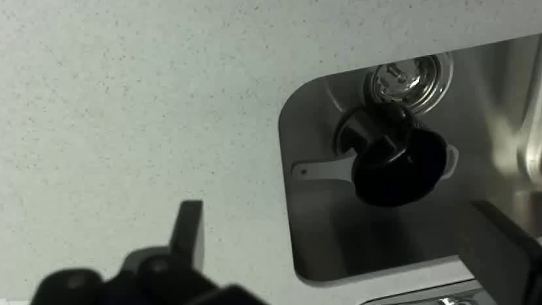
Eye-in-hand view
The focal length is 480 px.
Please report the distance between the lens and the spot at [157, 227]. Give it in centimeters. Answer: The spot at [157, 227] sits about 46.5 centimeters away.
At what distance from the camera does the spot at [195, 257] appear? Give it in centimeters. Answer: About 13.4 centimeters from the camera.
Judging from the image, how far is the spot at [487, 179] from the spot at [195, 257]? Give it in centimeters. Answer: Straight line: 65.3 centimeters.
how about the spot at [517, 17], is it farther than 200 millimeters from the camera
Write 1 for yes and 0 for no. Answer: 1
